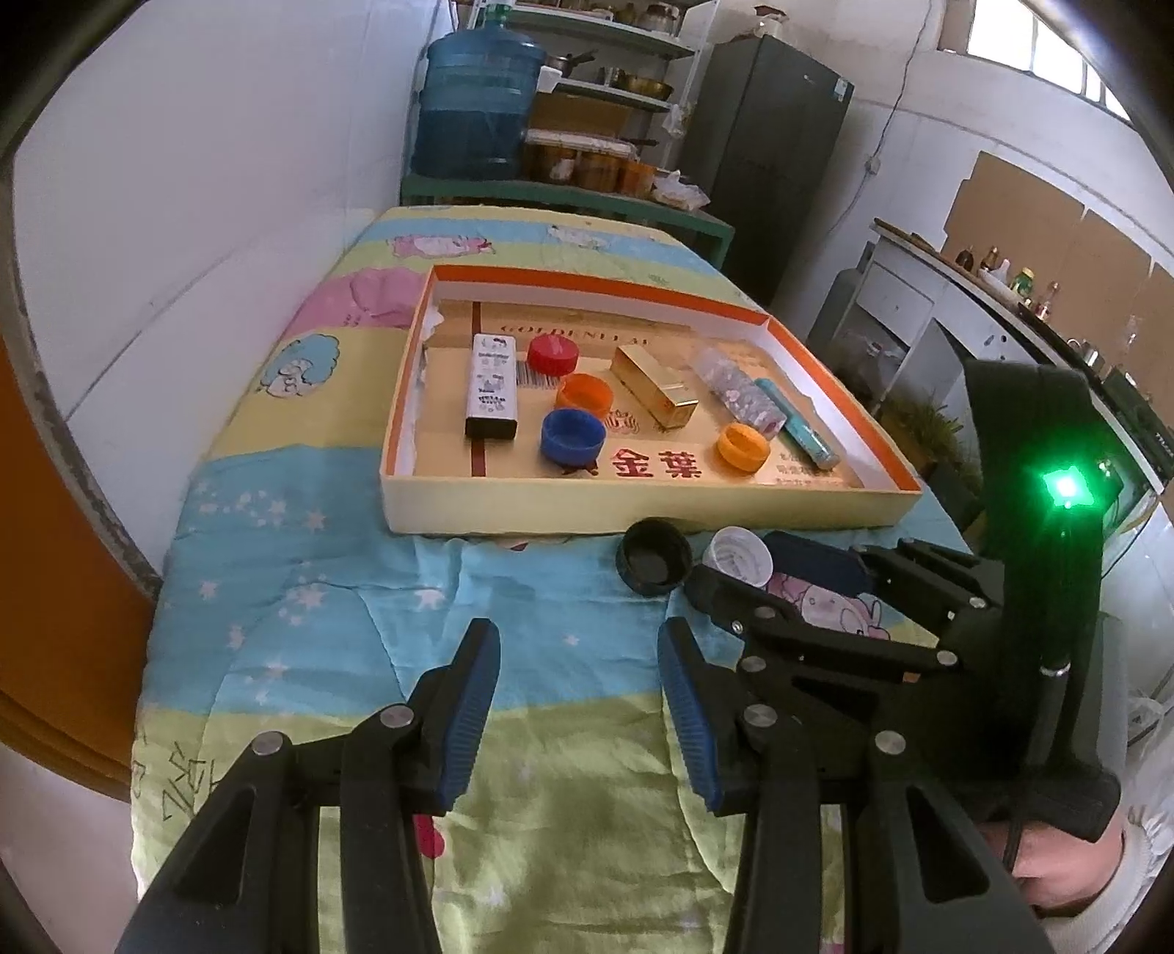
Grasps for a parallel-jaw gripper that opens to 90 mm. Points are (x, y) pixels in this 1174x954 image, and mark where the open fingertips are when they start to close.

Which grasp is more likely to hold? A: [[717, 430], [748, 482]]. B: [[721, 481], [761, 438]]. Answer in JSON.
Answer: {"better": "A", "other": "blocked"}

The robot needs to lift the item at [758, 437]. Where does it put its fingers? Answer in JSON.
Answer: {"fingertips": [[701, 432], [777, 478]]}

